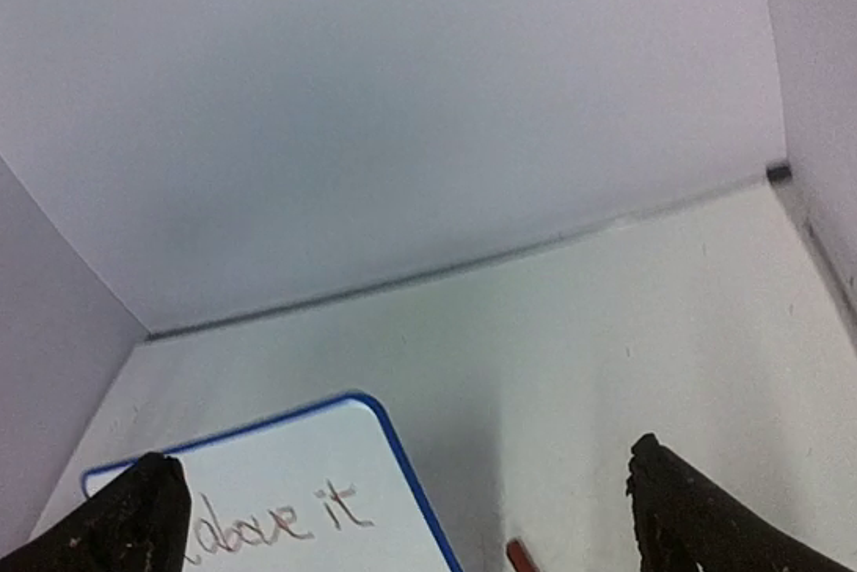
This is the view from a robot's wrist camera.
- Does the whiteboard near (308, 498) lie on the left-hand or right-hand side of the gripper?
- left
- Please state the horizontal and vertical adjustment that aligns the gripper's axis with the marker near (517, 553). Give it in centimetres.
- 8.8 cm to the right, then 31.4 cm down
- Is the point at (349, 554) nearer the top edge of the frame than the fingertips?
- no
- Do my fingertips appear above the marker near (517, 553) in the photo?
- yes
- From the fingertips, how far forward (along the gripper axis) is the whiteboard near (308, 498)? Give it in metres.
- 0.148 m
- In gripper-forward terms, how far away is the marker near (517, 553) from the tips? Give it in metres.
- 0.147 m
